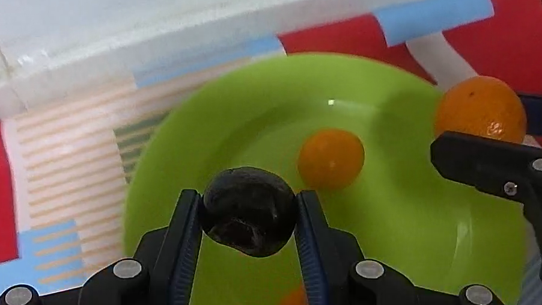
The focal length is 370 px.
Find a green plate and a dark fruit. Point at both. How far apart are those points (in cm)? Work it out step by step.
Green plate: at (450, 237), depth ≈ 17.0 cm
Dark fruit: at (250, 212), depth ≈ 10.0 cm
Gap in the image plane ≈ 11.7 cm
Depth gap = 17.0 - 10.0 = 7.0 cm
Distance = √(gap in the image plane² + depth gap²) = √(11.7² + 7.0²) = 13.6 cm
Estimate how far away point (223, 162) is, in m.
0.203
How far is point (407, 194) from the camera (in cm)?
18.9
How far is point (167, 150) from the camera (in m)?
0.195
